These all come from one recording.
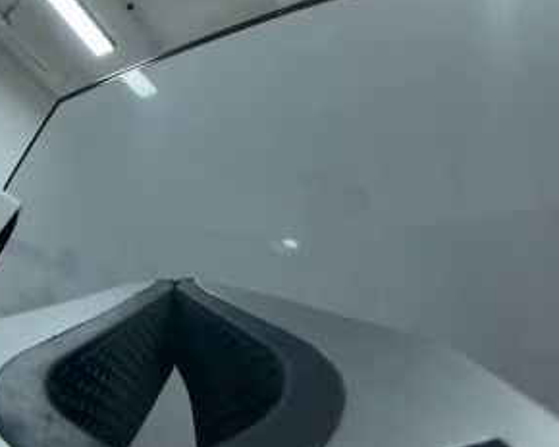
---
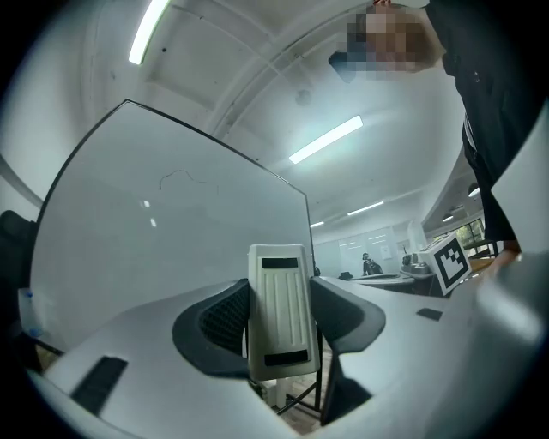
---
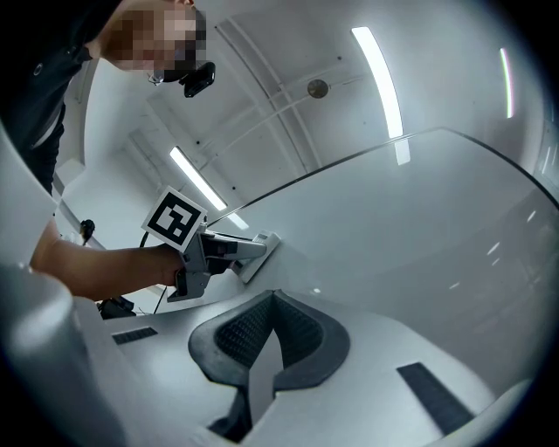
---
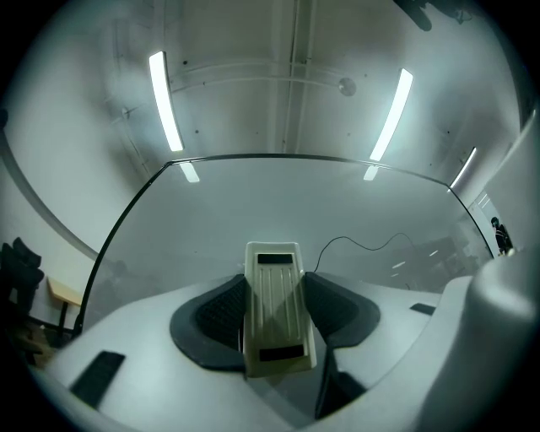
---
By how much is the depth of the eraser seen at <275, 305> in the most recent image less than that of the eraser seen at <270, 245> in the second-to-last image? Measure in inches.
6.2 inches
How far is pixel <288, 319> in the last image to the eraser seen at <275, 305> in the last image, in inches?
0.6 inches
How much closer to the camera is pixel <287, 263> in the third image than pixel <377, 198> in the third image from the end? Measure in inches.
152.9 inches
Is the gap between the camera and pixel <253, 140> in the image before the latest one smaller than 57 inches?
no
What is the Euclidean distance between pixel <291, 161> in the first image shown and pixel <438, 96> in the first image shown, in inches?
5.7 inches
